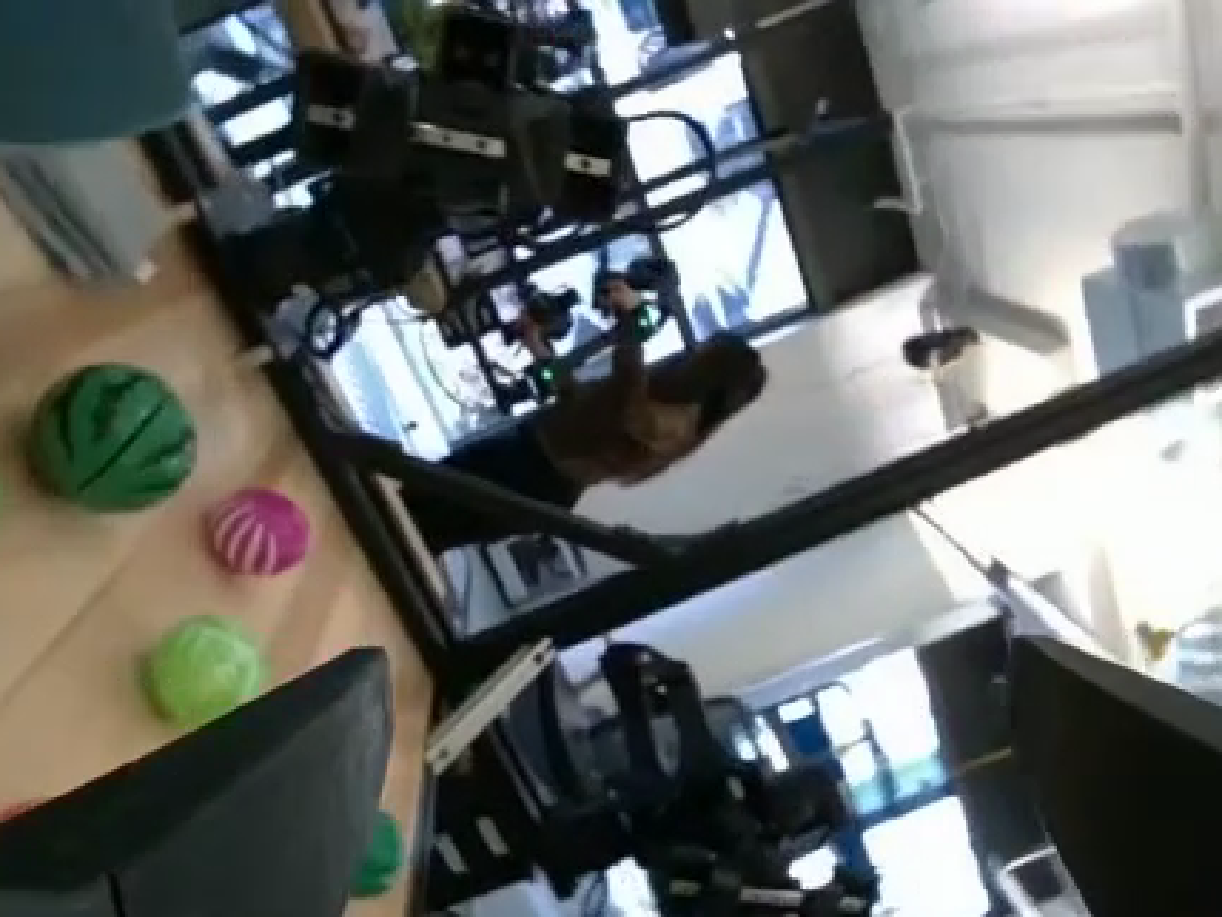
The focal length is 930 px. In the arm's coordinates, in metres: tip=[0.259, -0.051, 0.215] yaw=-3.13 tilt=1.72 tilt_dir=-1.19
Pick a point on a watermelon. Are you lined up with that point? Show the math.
Watermelon: at (112, 431)
Going straight down, the gripper lands: left of the picture
Error right in the picture ≈ -0.143 m (measured parallel to the ground, though from here the point appears right of the landing spot)
Error up in the picture ≈ 0.254 m
Picture right, in the arm's axes = (cos(yaw), sin(yaw)) = (cos(-3.13), sin(-3.13)) = (-1.000, -0.012)
Picture up, in the arm's axes = (-sin(yaw), cos(yaw)) = (0.012, -1.000)
Move = error right × picture right + error up × picture up = -0.143 × (-1.000, -0.012) + 0.254 × (0.012, -1.000) = (0.146, -0.252) m
Target = tip + move = (0.259, -0.051) + (0.146, -0.252) = (0.405, -0.303) m
Distance to move = √(0.146² + (-0.252)²) = 0.291 m
Lined up (within 0.02 m)? 0.291 ≥ 0.02, so no
